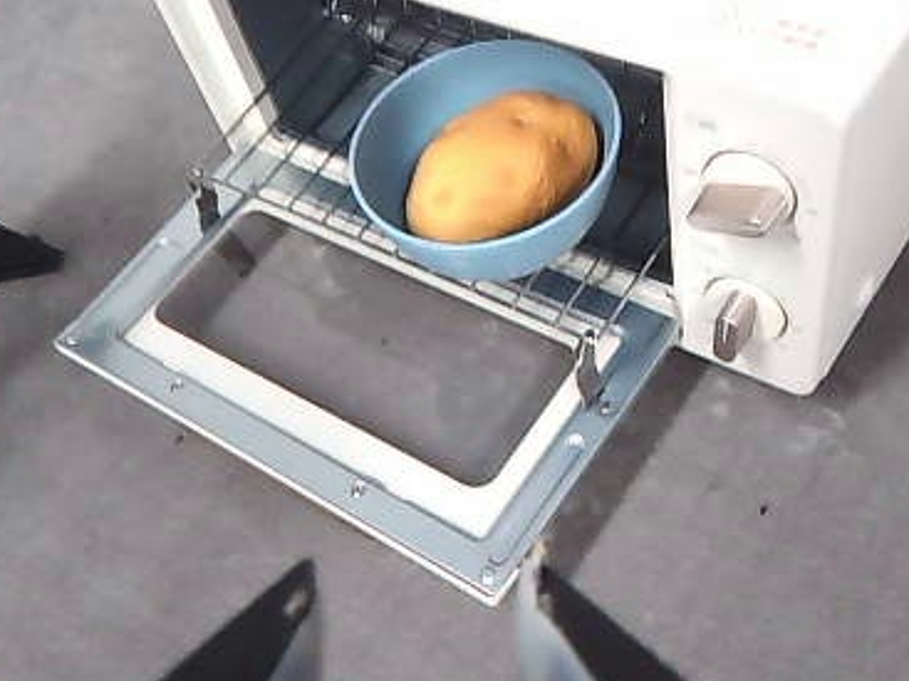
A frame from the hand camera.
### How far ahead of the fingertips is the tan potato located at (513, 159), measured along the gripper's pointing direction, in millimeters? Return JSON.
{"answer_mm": 357}

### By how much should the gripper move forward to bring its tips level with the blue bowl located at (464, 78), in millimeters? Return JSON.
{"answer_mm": 409}

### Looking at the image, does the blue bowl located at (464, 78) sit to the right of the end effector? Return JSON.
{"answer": true}

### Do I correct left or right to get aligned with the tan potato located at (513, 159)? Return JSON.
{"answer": "right"}

